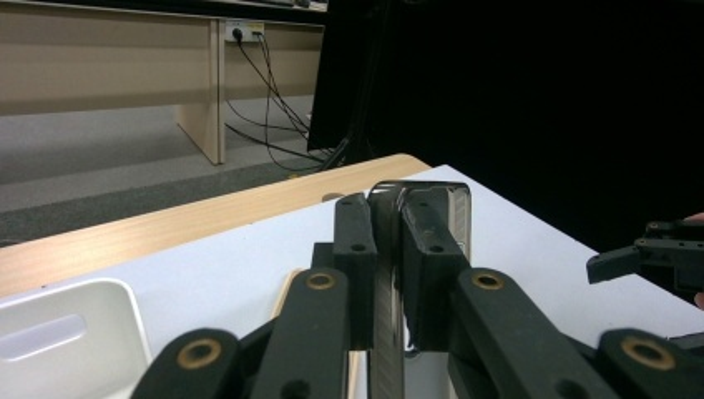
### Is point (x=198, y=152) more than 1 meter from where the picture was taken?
yes

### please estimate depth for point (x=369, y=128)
Its depth is about 1.54 meters.

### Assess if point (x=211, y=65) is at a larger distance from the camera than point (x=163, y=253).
yes

